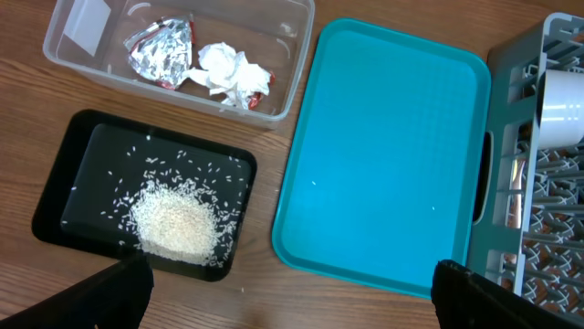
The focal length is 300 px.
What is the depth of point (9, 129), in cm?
44.2
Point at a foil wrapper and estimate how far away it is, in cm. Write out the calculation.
Position in the image: (159, 46)
Edge pixels: (129, 52), (191, 52)
Size in the image = 191 - 129 = 62 px
Physical size: about 8.7 cm
Distance from the camera = focal length * physical size / size in the image = 300 * 8.7 / 62 = 42.1 cm
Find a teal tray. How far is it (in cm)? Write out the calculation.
Position in the image: (374, 215)
Edge pixels: (360, 282), (416, 37)
Size in the image = sqrt((416 - 360)^2 + (282 - 37)^2) = 251 px
Physical size: about 41.4 cm
Distance from the camera = focal length * physical size / size in the image = 300 * 41.4 / 251 = 49.5 cm
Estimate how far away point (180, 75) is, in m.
0.450
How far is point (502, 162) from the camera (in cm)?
44.5
